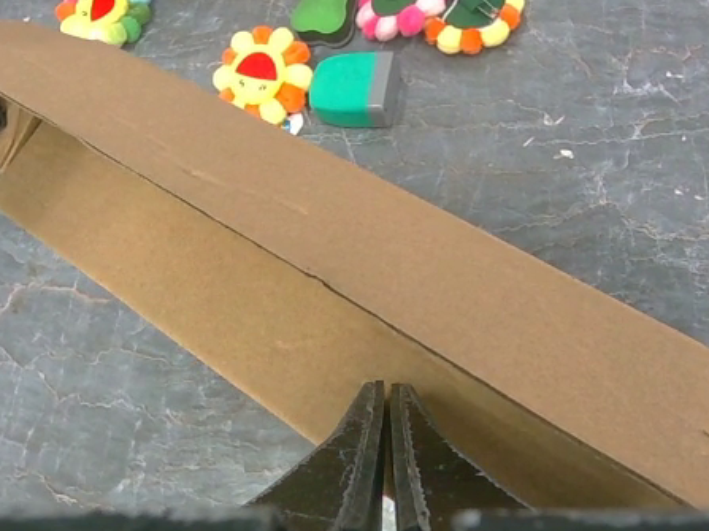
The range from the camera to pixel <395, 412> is 4.8 inches.
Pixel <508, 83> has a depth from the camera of 15.0 inches.
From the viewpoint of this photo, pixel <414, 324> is 5.0 inches away.
